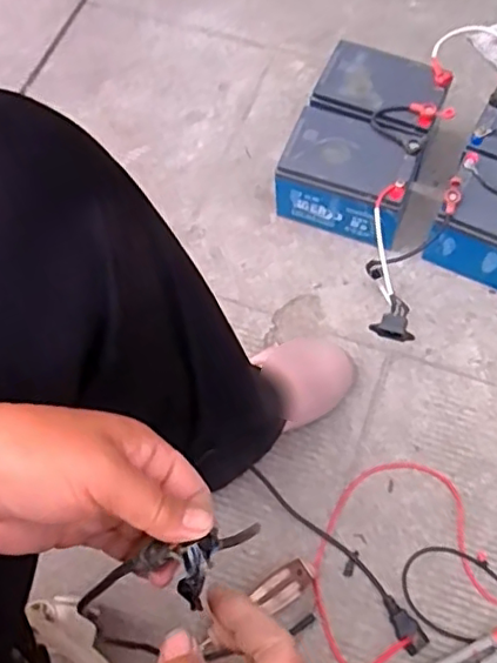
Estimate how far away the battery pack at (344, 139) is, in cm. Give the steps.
Edges: (389, 52), (323, 229)
Real span ≈ 23.3 cm
Span in the image = sqrt((389 - 323)^2 + (229 - 52)^2) = 189 px
Focal length ≈ 670 px
Distance from the camera = focal length * real span / span in the image = 670 * 23.3 / 189 = 82.6 cm
